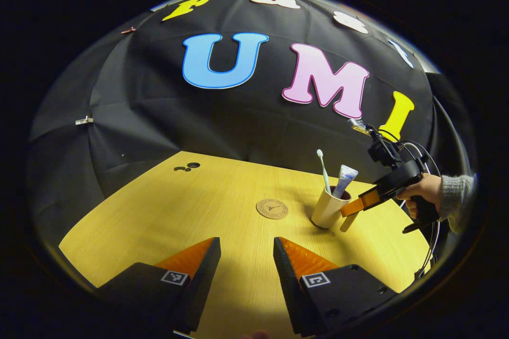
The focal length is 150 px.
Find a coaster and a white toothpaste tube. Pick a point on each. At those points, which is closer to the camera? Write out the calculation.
Coaster: pixel (272, 208), depth: about 39.9 cm
White toothpaste tube: pixel (347, 174), depth: about 29.1 cm
Depths: 29.1 < 39.9
Closer to the camera: white toothpaste tube
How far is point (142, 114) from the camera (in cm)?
51.7
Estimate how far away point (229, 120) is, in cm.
56.1
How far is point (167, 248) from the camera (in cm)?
22.5
